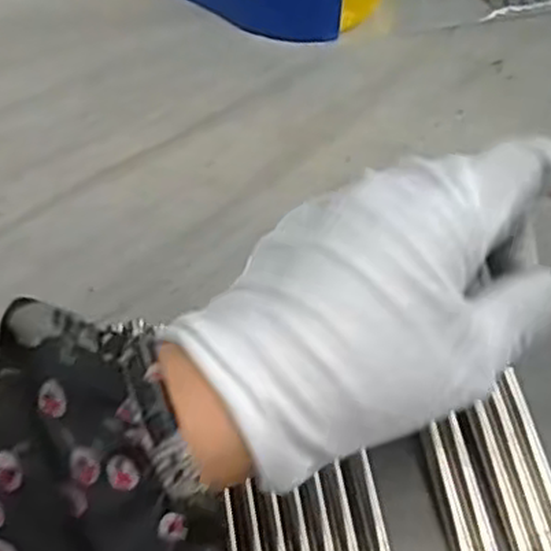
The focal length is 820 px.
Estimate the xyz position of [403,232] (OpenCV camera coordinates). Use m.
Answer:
(0.034, -0.011, 0.215)

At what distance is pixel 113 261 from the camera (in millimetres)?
350

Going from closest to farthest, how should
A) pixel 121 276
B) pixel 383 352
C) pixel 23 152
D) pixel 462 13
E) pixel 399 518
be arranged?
pixel 383 352
pixel 399 518
pixel 121 276
pixel 23 152
pixel 462 13

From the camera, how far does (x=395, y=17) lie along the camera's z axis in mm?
434

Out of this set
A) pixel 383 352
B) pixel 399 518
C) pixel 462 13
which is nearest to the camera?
pixel 383 352

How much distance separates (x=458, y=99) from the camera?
0.40 metres

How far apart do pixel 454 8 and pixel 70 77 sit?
0.20m

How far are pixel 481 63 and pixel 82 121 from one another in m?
0.20

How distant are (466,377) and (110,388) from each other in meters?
0.09

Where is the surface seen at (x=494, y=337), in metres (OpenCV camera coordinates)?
(0.060, 0.017, 0.224)

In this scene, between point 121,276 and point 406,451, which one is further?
point 121,276

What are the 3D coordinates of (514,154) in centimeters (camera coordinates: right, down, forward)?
(6.9, -3.5, 23.3)

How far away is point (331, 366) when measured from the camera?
204mm

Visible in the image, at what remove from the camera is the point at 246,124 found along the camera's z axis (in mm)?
392

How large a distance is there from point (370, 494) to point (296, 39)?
0.788 feet

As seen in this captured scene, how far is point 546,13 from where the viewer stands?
43.0 centimetres

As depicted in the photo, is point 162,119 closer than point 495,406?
No

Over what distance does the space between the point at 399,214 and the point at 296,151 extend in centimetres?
17.1

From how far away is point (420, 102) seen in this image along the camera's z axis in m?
0.40

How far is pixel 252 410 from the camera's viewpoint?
20.0cm

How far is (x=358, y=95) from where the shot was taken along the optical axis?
15.74 inches
